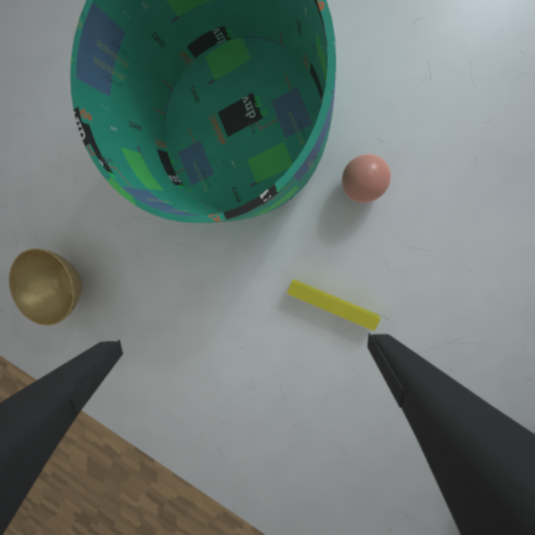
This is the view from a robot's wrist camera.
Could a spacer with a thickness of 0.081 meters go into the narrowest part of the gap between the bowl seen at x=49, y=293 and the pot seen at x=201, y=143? Yes
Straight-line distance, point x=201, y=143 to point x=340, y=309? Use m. About 0.209 meters
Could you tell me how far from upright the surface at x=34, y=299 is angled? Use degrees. About 34°
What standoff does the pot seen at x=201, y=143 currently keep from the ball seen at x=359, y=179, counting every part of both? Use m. About 0.022 meters
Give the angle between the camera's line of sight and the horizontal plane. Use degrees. About 75°
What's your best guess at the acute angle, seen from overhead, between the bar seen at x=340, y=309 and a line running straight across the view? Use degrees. About 21°
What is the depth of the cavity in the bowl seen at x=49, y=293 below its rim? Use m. About 0.036 meters
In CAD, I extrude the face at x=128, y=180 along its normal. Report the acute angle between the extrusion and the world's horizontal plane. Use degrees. About 1°
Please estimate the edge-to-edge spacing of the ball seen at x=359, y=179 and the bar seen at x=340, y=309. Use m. About 0.089 meters
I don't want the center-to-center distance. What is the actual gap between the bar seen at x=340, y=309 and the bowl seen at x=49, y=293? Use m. About 0.222 meters
